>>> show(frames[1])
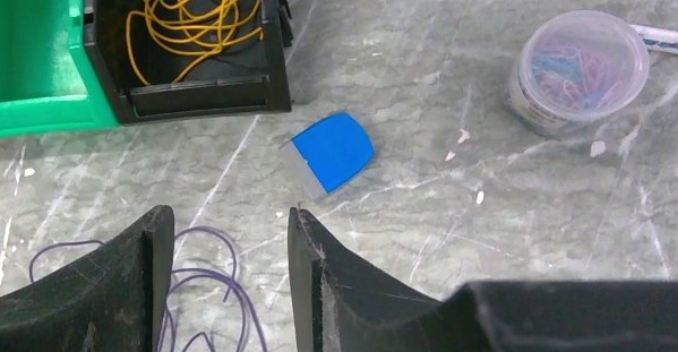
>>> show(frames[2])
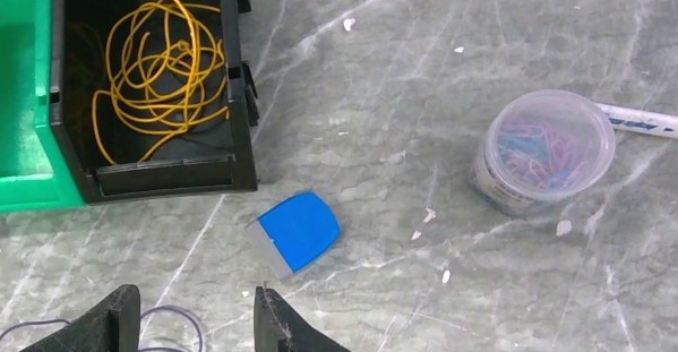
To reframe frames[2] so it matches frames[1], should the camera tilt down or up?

down

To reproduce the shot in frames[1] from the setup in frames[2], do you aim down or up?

down

